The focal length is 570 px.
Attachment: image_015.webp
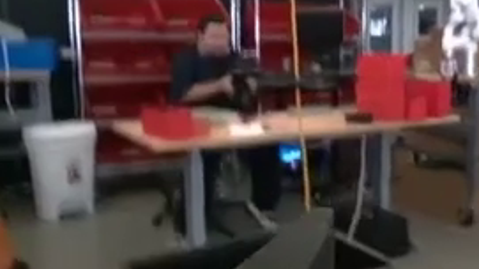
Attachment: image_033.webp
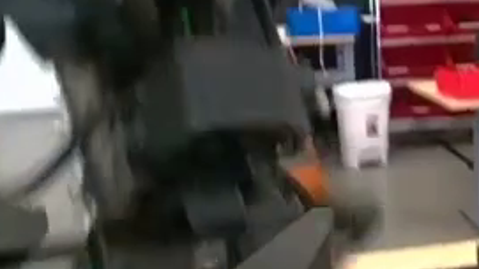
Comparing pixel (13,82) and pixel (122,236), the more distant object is pixel (13,82).
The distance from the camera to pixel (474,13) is 3.95 m.
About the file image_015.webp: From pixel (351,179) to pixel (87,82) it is 1.91 m.
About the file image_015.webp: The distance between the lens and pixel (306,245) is 0.09 m.
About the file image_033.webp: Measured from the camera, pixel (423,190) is 3.37 m away.
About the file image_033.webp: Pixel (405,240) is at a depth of 2.74 m.
